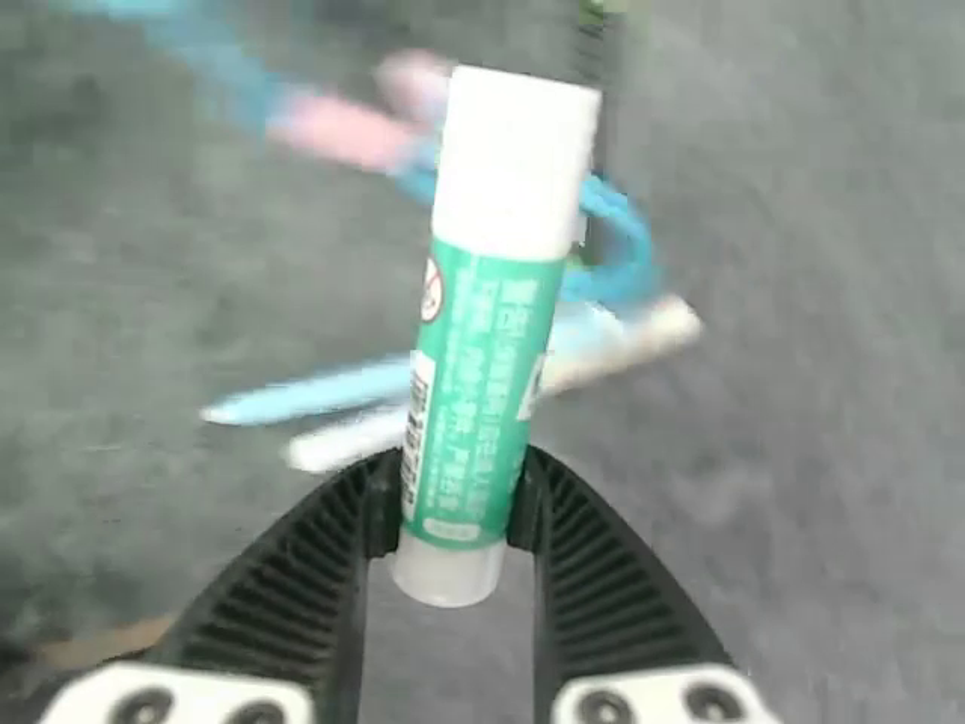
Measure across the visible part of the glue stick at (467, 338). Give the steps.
True size ≈ 2.0 cm
Edges: (419, 330), (544, 351)
Size in pixels = √((544 − 419)² + (351 − 330)²) = 127 px
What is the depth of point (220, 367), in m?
0.218
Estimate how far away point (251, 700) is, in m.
0.072
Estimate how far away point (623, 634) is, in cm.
8.7
